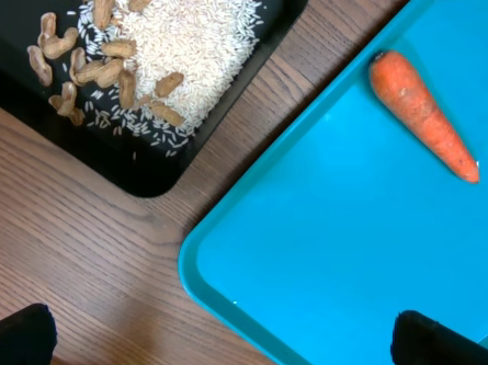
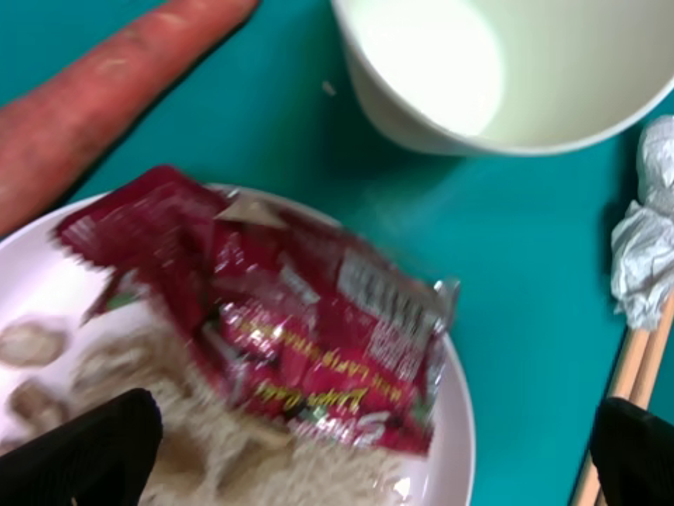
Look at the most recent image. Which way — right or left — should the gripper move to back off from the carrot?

right

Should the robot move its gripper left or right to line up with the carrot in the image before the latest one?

right

